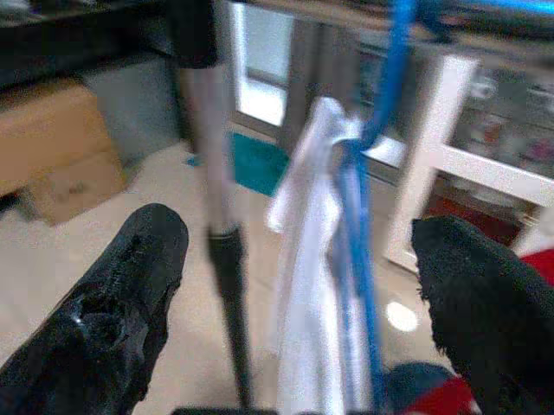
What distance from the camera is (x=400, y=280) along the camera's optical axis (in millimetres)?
955

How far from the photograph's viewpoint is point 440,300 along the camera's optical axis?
0.282 ft

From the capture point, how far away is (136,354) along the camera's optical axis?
67mm

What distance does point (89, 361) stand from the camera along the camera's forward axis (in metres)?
0.06

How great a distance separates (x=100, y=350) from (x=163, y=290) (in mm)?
20

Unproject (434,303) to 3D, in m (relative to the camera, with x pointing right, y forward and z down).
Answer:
(0.040, 0.088, 0.025)

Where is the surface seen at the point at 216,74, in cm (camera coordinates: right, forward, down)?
(-3.5, 20.1, -7.5)

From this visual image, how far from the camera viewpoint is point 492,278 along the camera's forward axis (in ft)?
0.23

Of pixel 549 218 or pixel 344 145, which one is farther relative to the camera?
pixel 549 218

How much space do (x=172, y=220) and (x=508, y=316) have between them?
0.08 metres

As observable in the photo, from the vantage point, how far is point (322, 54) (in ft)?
3.34

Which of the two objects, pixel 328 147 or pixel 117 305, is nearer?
pixel 117 305

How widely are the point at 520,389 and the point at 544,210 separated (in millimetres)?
826

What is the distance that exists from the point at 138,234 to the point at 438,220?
0.07 metres

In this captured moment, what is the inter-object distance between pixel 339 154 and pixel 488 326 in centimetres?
14.0

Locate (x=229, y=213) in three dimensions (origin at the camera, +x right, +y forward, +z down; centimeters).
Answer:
(-3.5, 26.1, 0.7)

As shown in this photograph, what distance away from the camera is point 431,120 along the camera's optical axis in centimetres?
75.8

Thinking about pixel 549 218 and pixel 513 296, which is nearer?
pixel 513 296

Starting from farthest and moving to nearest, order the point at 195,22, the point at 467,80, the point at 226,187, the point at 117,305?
the point at 467,80, the point at 226,187, the point at 195,22, the point at 117,305

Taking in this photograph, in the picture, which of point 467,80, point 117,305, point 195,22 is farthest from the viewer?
point 467,80

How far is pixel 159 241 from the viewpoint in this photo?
0.274ft

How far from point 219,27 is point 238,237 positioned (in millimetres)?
151

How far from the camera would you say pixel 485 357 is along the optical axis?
0.07m
